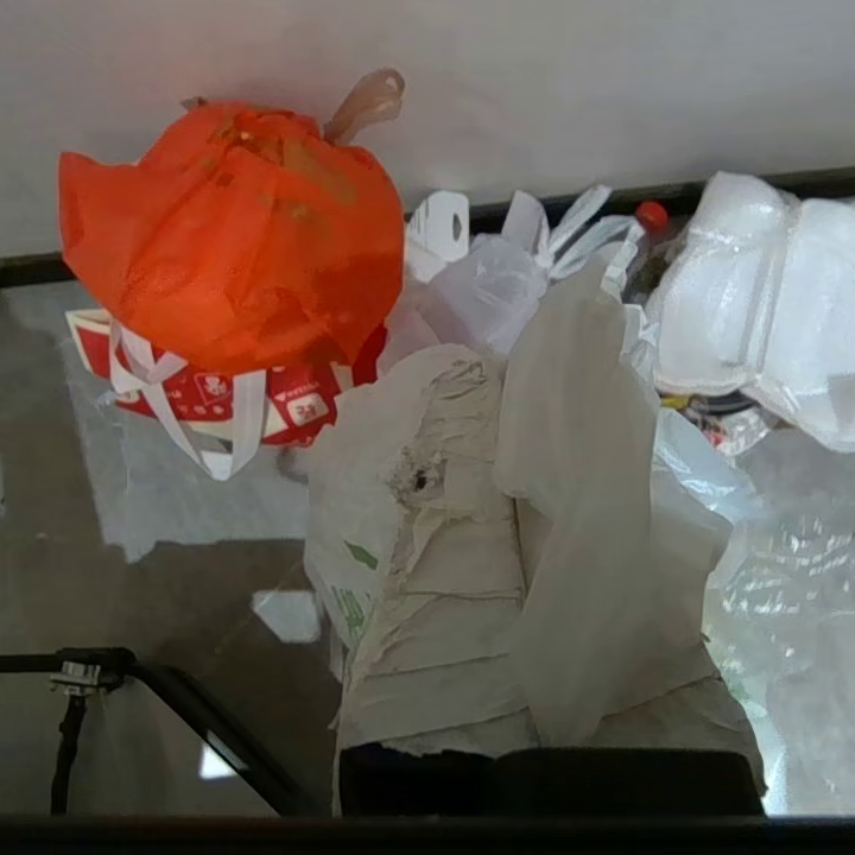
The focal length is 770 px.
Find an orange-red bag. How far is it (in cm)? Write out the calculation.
Location: (229, 235)
Edge pixels: (63, 243), (401, 213)
Span in pixels = √((401 − 63)² + (243 − 213)²) = 339 px
Actual span ≈ 23.7 cm
Distance = focal length × actual span ÷ span in pixels = 770 × 23.7 ÷ 339 = 53.8 cm
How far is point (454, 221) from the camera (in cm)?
74.0
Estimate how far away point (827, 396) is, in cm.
63.7
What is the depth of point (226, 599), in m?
0.747
